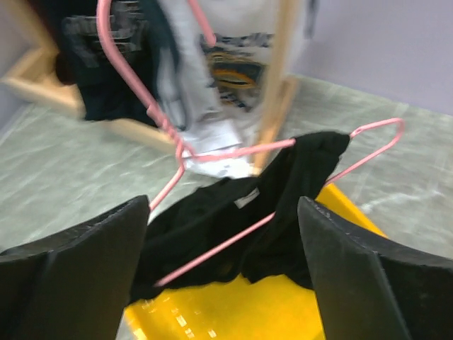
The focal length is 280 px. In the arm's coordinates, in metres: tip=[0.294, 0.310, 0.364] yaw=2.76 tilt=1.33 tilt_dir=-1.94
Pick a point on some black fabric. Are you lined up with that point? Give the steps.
Black fabric: at (224, 208)
Where the gripper would land if it went straight down: (231, 248)
Error right in the image ~ -0.005 m
Error up in the image ~ 0.026 m
Image right, in the arm's axes = (cos(yaw), sin(yaw)) = (cos(2.76), sin(2.76)) = (-0.928, 0.372)
Image up, in the arm's axes = (-sin(yaw), cos(yaw)) = (-0.372, -0.928)
Move = error right * image right + error up * image up = -0.005 * (-0.928, 0.372) + 0.026 * (-0.372, -0.928) = (-0.005, -0.026) m
New position = tip + move = (0.294, 0.310) + (-0.005, -0.026) = (0.289, 0.284) m
Distance to move = sqrt((-0.005)**2 + (-0.026)**2) = 0.026 m
Lined up (within 0.02 m)? 0.026 >= 0.02, so no
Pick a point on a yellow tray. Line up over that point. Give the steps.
Yellow tray: at (272, 308)
Where the gripper would land if it went straight down: (231, 248)
Error right in the image ~ 0.057 m
Error up in the image ~ -0.055 m
Image right, in the arm's axes = (cos(yaw), sin(yaw)) = (cos(2.76), sin(2.76)) = (-0.928, 0.372)
Image up, in the arm's axes = (-sin(yaw), cos(yaw)) = (-0.372, -0.928)
Move = error right * image right + error up * image up = 0.057 * (-0.928, 0.372) + (-0.055) * (-0.372, -0.928) = (-0.032, 0.072) m
New position = tip + move = (0.294, 0.310) + (-0.032, 0.072) = (0.262, 0.382) m
Distance to move = sqrt((-0.032)**2 + 0.072**2) = 0.079 m
Lined up before moving (within 0.02 m)? 0.079 >= 0.02, so no
